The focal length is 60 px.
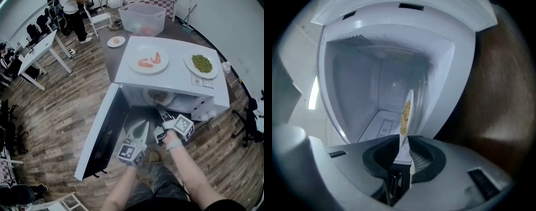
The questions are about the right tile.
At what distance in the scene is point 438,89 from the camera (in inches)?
2.69

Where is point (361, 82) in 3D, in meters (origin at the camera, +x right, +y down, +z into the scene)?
(-0.138, -0.070, 0.171)

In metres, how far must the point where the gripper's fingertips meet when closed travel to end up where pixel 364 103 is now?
0.194

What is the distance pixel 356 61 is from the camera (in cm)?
11.9

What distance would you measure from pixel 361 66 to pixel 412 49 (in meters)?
0.152

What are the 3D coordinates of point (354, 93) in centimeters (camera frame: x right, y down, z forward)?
(-14.2, -3.0, 15.3)

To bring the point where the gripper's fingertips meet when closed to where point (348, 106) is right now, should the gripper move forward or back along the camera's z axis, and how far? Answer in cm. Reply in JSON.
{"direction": "forward", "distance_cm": 2.3}

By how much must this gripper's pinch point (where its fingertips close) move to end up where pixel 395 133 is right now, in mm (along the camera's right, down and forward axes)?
(-33, 86, 175)

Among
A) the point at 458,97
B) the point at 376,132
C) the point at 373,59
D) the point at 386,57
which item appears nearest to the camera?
the point at 458,97

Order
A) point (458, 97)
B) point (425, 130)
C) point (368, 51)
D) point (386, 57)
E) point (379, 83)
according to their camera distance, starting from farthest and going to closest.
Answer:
point (379, 83)
point (386, 57)
point (368, 51)
point (425, 130)
point (458, 97)

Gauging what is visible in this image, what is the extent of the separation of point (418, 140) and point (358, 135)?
22.1 cm

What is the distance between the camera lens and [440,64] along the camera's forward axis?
0.066 metres

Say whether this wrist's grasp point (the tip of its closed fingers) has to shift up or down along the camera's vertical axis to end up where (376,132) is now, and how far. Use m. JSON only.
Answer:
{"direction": "down", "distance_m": 0.076}

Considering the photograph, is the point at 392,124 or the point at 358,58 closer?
the point at 358,58

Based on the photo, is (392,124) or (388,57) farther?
(392,124)

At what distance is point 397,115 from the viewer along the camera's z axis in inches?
14.83

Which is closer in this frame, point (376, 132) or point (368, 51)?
point (368, 51)

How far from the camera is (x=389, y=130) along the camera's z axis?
0.292 m

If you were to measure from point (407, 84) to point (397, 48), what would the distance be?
225 millimetres

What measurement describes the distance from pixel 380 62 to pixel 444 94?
29.1 centimetres

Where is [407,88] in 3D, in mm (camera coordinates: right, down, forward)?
(16, -84, 329)

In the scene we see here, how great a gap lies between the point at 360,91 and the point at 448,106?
233 mm

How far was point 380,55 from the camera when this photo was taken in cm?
14.8

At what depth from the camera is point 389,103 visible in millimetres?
373

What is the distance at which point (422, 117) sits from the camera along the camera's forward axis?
0.097m

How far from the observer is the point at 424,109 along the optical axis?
0.317 feet
